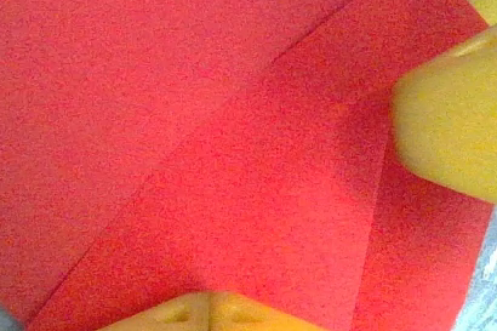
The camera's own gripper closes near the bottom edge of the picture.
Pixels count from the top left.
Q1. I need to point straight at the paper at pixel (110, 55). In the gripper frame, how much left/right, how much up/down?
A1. left by 16 mm, up by 50 mm

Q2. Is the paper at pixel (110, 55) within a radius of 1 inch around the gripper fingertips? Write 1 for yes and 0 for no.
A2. 0

